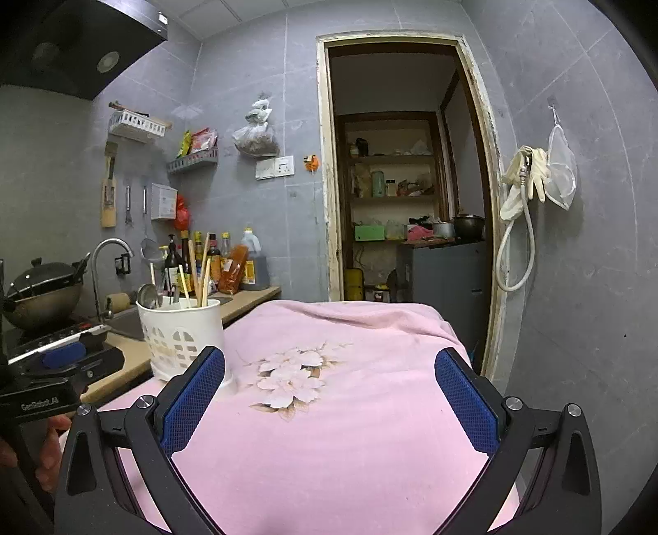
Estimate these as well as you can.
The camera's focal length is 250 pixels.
Operator: Tell me the distance between the point at 397,201 and the point at 289,66.
A. 127 in B. 62 in
Robot: B.
Operator: Tell me the distance between the point at 304,398 and the point at 359,235.
A. 76 in B. 168 in
Robot: A.
Operator: Tell me the distance between the point at 155,335 and the point at 356,467.
A. 24 in B. 12 in
Robot: B.
Operator: Verify: the point at 356,467 has smaller depth from the camera than the point at 289,66.
A. Yes B. No
Robot: A.
Operator: I'd like the distance from the camera to the point at 359,235.
A. 52 in B. 32 in C. 85 in D. 20 in
Robot: C.
Operator: how far away is the point at 155,335 from the camera in this shot
A. 29 in B. 18 in C. 12 in D. 7 in
Robot: C.
Operator: In terms of distance to the camera, which is greater: the point at 304,398 or the point at 371,233?
A. the point at 371,233 B. the point at 304,398
Robot: A.
Operator: Could you estimate how far the point at 397,201 is from the camera?
A. 53 in B. 86 in
Robot: B.
